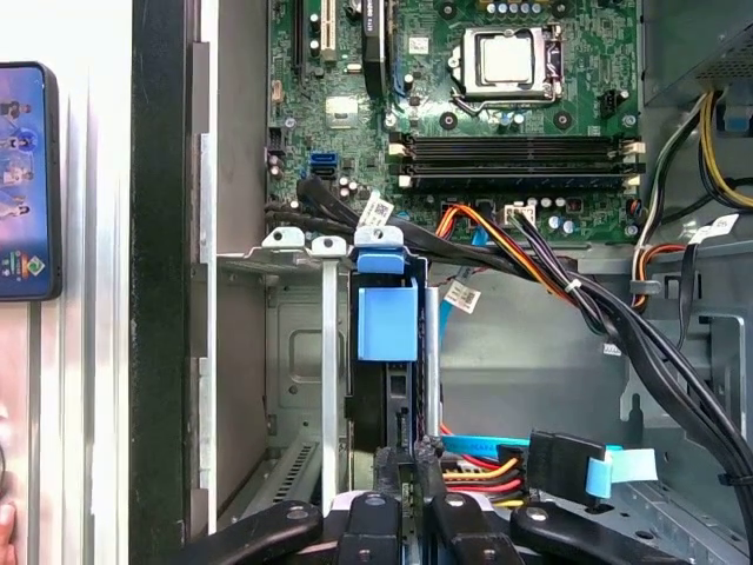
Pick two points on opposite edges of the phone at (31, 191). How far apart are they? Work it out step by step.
True size ≈ 16.5 cm
Edges: (31, 62), (31, 299)
Size in pixels = 299 − 62 = 237 px
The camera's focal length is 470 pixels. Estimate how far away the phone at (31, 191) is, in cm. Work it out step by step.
Distance from the camera = focal length × true size ÷ size in pixels = 470 × 16.5 ÷ 237 = 32.7 cm
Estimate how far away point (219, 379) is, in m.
0.218
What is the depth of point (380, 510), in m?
0.110
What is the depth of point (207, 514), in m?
0.158
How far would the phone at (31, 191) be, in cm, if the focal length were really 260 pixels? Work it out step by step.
Distance from the camera = focal length × true size ÷ size in pixels = 260 × 16.5 ÷ 237 = 18.1 cm
